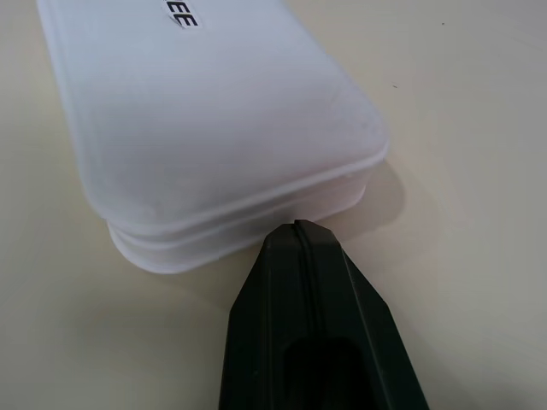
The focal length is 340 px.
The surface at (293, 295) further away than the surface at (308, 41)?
no

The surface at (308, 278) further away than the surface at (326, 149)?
no

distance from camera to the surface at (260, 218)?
around 83 mm

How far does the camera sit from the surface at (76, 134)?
around 84 mm

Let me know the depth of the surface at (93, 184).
around 76 mm

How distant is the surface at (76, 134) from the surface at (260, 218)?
around 51 mm

